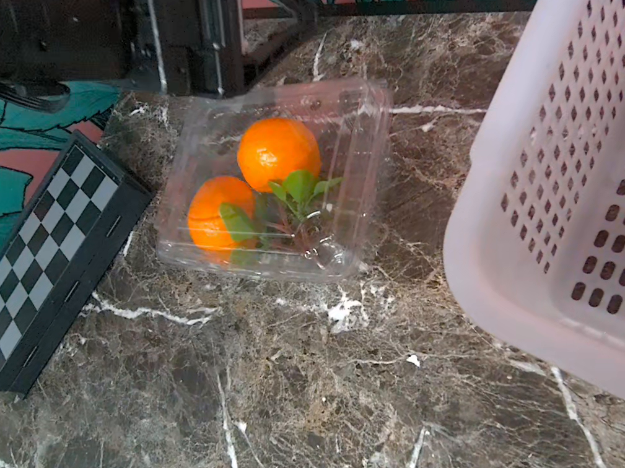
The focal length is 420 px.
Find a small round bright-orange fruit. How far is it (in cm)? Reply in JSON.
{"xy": [277, 149], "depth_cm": 29.5}
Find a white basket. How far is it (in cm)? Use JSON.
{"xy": [578, 270], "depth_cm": 24.2}
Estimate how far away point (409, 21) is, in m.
0.351
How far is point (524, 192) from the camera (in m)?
0.196
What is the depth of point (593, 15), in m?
0.194
